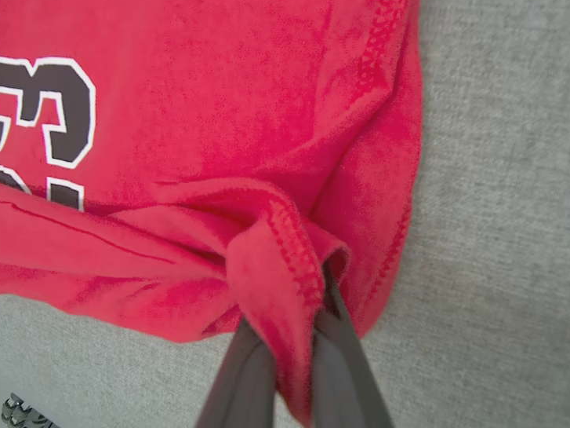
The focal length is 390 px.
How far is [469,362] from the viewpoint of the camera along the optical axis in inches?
4.58

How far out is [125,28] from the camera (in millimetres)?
145

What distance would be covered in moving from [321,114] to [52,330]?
18.4 cm

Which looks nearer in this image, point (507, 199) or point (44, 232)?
point (507, 199)

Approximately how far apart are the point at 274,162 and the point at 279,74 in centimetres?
2.9

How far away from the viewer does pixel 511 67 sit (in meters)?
0.102

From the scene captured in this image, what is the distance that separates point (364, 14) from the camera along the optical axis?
10.9 cm

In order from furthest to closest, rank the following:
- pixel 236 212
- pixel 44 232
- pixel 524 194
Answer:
pixel 44 232, pixel 236 212, pixel 524 194

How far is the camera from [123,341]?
0.183 metres

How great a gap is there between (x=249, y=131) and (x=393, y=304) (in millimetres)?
73

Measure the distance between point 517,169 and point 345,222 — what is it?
5.0cm

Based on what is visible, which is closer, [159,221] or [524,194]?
[524,194]

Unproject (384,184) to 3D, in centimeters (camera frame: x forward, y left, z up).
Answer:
(11.5, -2.9, 0.9)

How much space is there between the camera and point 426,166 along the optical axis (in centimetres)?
11.2

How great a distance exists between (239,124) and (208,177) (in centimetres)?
2.2

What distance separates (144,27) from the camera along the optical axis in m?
0.142

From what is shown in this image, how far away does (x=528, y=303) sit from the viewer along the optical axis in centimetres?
10.8

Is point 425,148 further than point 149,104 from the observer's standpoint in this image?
No

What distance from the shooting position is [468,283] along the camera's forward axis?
0.370 feet

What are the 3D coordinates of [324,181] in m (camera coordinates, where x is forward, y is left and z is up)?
(0.121, -0.012, 0.010)

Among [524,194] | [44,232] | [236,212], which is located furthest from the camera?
[44,232]

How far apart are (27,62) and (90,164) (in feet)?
0.191

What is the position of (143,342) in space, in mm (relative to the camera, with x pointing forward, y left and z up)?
(176, 63, -57)
